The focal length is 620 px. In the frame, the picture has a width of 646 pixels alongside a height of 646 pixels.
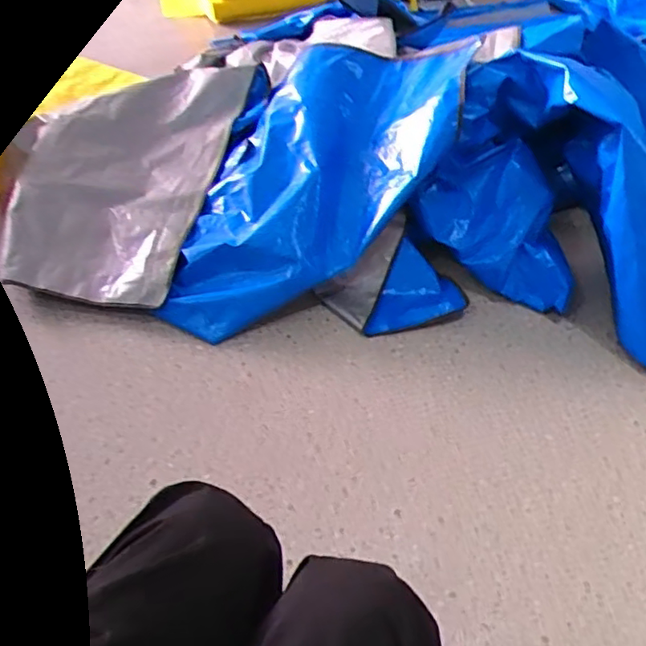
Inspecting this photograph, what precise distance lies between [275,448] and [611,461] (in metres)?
0.610

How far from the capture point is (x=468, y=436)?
3.808 feet

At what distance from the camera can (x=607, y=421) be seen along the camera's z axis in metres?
1.204

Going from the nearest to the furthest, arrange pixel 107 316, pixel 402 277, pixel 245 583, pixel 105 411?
pixel 245 583 → pixel 105 411 → pixel 107 316 → pixel 402 277

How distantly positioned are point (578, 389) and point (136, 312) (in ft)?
3.012

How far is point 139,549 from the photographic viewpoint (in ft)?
1.586

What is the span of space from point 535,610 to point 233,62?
165.3 centimetres

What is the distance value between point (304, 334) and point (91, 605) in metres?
0.878

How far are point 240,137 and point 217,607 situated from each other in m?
1.241

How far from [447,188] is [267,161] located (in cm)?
40.9

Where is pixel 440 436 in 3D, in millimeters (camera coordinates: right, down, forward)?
(219, 211, 1156)

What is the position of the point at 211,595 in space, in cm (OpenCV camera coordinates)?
(-8.6, 21.1, 48.1)

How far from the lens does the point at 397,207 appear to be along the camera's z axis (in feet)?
4.506

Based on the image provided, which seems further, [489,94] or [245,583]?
[489,94]

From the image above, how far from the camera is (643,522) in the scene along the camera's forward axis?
1.048 metres

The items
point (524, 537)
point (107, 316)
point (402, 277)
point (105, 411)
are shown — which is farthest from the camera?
point (402, 277)

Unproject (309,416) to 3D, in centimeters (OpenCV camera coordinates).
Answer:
(-2.6, 17.6, 116.7)

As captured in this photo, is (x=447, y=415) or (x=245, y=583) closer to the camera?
(x=245, y=583)

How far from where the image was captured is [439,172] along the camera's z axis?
135.8 centimetres

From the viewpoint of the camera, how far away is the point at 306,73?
56.78 inches

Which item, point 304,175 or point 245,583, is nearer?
point 245,583

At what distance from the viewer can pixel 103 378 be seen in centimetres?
119.4

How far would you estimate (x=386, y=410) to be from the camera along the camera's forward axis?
119.6 cm
